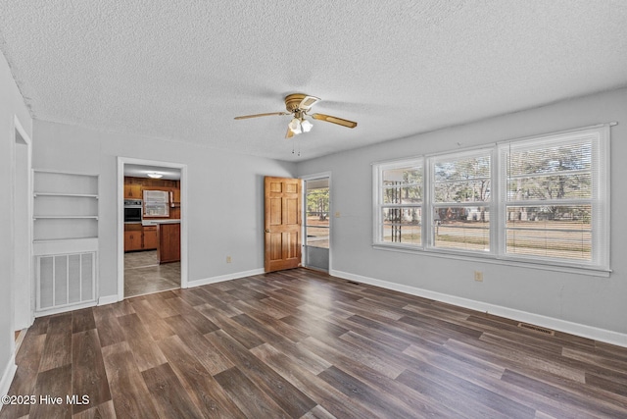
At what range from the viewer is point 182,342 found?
265cm

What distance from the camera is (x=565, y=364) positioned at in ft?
7.45

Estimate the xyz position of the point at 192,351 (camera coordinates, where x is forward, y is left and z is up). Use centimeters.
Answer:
(249, 110, -129)

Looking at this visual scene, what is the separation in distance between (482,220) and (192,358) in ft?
11.9

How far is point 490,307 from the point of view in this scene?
3355mm

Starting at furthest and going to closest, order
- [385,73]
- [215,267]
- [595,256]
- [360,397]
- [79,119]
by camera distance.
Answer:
[215,267], [79,119], [595,256], [385,73], [360,397]

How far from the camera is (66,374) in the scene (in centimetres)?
214

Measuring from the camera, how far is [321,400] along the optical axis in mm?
1853

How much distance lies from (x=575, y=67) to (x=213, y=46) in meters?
2.82

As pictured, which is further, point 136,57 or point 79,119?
point 79,119

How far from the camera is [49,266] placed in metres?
3.36

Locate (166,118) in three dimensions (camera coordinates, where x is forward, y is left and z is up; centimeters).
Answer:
(334, 180, 111)

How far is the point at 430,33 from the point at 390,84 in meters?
0.71

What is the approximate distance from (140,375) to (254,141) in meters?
3.33

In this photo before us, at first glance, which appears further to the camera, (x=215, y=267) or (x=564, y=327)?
(x=215, y=267)

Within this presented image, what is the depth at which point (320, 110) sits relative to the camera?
3109mm

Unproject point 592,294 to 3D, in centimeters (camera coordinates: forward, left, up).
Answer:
(272, -278, -85)

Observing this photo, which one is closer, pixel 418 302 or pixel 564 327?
pixel 564 327

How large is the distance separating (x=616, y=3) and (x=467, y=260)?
2767mm

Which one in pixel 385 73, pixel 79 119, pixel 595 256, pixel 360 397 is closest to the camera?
pixel 360 397

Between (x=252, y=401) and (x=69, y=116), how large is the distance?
3.75 meters

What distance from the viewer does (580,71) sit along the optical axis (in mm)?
2256

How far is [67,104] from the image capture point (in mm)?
2910
